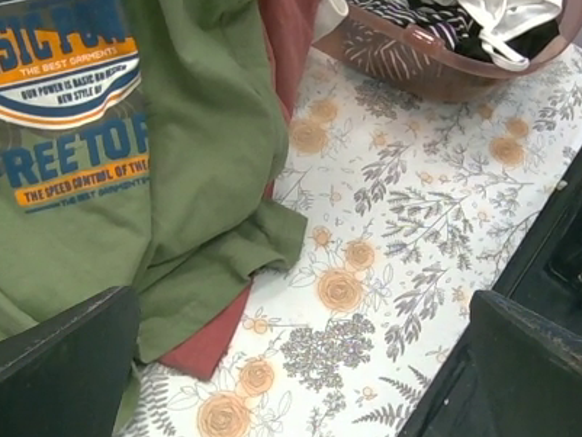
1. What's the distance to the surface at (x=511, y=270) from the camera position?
About 53.6 cm.
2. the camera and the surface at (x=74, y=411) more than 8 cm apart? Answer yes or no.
Yes.
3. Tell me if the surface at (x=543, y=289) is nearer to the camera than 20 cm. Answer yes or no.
No.
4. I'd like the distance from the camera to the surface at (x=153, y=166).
About 44.1 cm.
